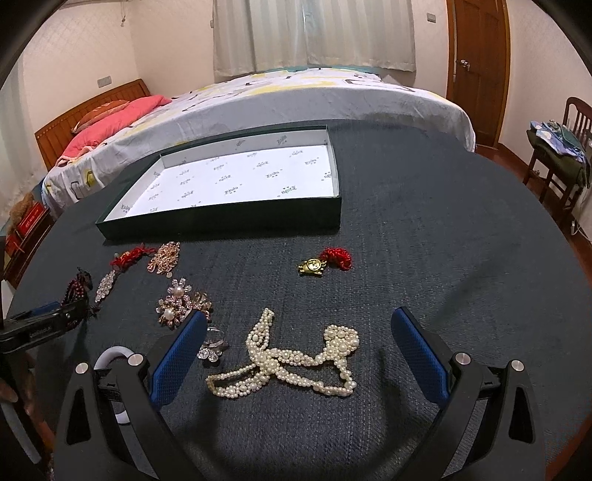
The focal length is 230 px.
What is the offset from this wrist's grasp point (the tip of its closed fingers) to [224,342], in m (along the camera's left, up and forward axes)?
(0.054, -0.031, 0.016)

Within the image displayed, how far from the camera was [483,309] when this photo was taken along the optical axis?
5.25 inches

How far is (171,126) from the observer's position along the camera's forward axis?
0.532 m

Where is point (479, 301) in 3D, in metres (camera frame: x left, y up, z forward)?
(-0.148, -0.044, 0.139)

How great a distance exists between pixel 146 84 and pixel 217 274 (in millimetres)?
2537

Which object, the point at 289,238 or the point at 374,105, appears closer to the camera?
the point at 289,238

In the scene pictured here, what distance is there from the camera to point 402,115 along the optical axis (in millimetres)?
460

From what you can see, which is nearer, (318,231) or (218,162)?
(318,231)

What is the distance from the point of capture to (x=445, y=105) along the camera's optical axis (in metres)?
0.419

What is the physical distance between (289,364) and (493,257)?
21.3 cm

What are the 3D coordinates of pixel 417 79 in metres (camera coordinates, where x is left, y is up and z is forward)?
(-1.026, 1.456, 1.355)

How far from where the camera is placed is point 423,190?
24.8 centimetres

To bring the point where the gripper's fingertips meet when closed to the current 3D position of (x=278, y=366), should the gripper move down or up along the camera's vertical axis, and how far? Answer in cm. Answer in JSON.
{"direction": "down", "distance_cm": 3.7}

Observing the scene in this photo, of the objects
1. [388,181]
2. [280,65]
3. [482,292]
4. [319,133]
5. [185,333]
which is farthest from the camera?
[280,65]

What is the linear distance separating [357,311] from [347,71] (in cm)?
165.1

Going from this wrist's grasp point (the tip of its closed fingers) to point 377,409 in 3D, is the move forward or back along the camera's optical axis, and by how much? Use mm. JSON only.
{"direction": "back", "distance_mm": 25}

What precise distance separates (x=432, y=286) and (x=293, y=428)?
14.4cm

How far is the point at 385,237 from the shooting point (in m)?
0.199

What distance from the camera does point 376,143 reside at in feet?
1.187

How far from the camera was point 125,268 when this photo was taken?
0.205 meters

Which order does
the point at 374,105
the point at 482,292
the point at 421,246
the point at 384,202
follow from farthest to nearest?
the point at 374,105 > the point at 384,202 > the point at 421,246 > the point at 482,292

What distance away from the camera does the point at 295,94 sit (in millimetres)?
469

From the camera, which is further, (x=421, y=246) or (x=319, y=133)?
(x=319, y=133)

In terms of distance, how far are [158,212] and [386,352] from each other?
24.6 cm

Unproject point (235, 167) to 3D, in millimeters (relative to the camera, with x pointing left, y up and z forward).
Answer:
(98, 125, 327)

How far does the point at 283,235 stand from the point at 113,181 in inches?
22.37

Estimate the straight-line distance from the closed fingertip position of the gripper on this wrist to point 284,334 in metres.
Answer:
0.031
